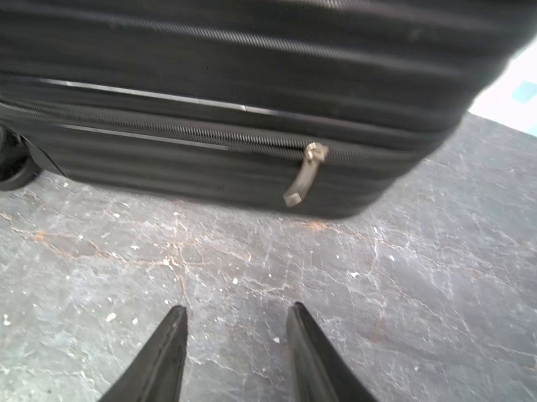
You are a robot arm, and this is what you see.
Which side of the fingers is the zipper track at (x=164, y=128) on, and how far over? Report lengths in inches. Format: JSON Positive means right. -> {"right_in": -1.9}
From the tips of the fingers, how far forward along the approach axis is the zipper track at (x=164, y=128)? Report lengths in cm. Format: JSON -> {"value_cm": 8.3}
